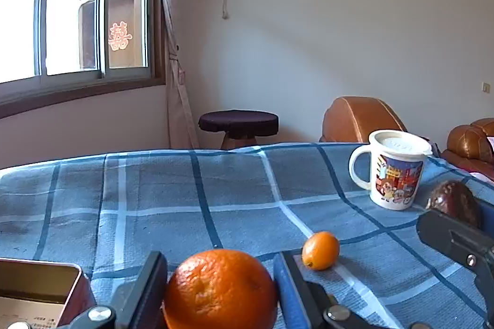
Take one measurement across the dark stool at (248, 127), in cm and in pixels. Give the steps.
True size: about 50.6 cm
Opposite edges: (208, 131), (278, 125)
Apparent size = sqrt((278 - 208)^2 + (131 - 125)^2) = 70 px
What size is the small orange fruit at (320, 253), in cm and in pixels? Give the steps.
True size: about 3.6 cm
Opposite edges: (320, 231), (320, 270)
Apparent size = 270 - 231 = 39 px
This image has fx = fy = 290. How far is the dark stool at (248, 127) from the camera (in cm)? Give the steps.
Distance from the camera = focal length * true size / apparent size = 290 * 50.6 / 70 = 209.6 cm
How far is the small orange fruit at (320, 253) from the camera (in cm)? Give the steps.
Distance from the camera = focal length * true size / apparent size = 290 * 3.6 / 39 = 26.8 cm
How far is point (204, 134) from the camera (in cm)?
249.9
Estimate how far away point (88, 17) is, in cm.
145.6
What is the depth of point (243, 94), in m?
2.450
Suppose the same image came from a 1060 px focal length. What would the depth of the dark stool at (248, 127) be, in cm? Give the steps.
Distance from the camera = focal length * true size / apparent size = 1060 * 50.6 / 70 = 766.2 cm
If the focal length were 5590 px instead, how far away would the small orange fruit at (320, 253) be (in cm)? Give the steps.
Distance from the camera = focal length * true size / apparent size = 5590 * 3.6 / 39 = 516.0 cm
